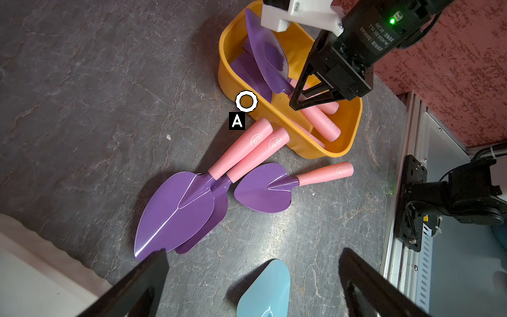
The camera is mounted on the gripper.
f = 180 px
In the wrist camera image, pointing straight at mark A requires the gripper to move up.
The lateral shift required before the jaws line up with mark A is 0.6 centimetres left.
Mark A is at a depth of 25.9 centimetres.
